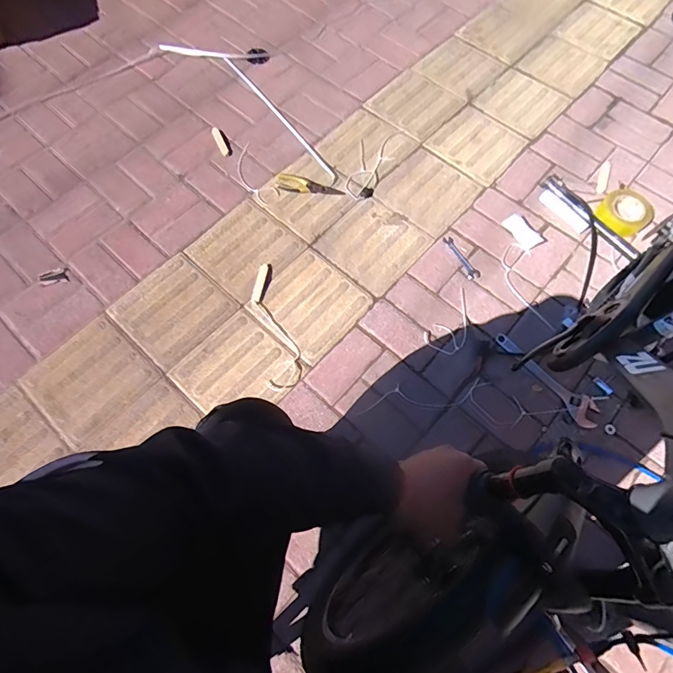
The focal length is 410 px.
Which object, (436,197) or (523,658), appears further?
(436,197)

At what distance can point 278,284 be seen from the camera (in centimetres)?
108.8

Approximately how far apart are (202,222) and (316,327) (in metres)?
0.472

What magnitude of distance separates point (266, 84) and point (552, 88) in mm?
911

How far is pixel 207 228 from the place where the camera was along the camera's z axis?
1174 millimetres

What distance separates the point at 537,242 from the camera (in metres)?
1.118

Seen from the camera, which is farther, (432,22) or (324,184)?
(432,22)

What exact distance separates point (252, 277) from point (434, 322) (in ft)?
1.592

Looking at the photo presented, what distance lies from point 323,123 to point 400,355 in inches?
30.59

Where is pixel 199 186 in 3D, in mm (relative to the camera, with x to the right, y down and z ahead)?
(-405, -443, 1218)

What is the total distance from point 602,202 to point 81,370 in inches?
56.55

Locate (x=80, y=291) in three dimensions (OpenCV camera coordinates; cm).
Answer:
(-67.5, -11.8, 108.5)

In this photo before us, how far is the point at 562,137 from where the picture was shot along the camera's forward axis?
1.245 m

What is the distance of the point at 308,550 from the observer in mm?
848

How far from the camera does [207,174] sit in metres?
1.216

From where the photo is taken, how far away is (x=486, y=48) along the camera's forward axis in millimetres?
1379

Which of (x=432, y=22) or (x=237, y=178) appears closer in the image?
(x=237, y=178)

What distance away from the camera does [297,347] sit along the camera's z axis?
102.0 centimetres

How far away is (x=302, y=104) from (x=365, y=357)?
2.809 ft

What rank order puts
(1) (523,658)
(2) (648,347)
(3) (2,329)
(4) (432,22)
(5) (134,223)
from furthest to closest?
(4) (432,22), (5) (134,223), (3) (2,329), (1) (523,658), (2) (648,347)

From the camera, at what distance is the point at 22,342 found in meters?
1.026

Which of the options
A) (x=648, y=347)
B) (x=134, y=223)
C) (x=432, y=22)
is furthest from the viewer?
(x=432, y=22)

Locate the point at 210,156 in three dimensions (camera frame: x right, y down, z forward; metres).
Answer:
(-0.379, -0.541, 1.238)
